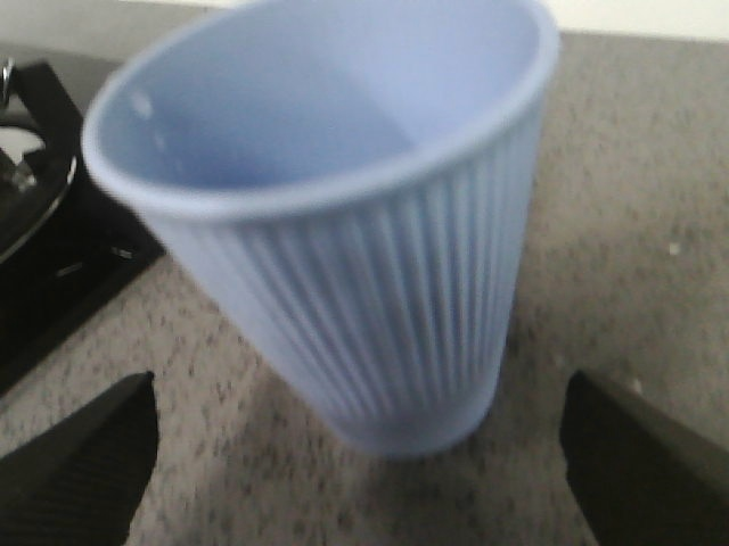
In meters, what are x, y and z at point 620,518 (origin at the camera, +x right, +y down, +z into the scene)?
(0.039, 0.040, 0.087)

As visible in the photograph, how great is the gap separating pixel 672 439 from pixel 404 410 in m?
0.058

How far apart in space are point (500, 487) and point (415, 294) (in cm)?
8.0

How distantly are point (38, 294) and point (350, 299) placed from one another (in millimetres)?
192

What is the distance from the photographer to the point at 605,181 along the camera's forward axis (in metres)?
0.220

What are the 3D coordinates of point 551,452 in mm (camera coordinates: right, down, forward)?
(49, 51, 149)

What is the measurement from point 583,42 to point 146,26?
35.3 cm

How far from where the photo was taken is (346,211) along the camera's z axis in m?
0.072

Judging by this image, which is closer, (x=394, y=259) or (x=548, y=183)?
(x=394, y=259)

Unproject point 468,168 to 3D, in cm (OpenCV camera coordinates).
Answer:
(1.4, -1.2, 7.5)

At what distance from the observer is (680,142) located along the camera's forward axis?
22.8 centimetres

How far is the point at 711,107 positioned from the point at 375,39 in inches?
7.13

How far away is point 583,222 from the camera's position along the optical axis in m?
0.207

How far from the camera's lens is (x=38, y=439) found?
0.263 ft

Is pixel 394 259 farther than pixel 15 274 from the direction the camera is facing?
No

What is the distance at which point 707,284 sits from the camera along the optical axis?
0.177 meters

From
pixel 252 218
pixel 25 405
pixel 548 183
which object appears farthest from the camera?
pixel 548 183

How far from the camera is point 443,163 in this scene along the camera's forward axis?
0.071 m

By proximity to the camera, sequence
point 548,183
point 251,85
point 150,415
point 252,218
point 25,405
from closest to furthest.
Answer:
point 252,218 < point 150,415 < point 251,85 < point 25,405 < point 548,183

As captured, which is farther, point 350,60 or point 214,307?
point 214,307

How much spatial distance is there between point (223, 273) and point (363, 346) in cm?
2.9

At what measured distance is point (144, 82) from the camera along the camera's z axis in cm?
11.2

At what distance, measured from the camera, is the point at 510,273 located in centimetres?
11.2
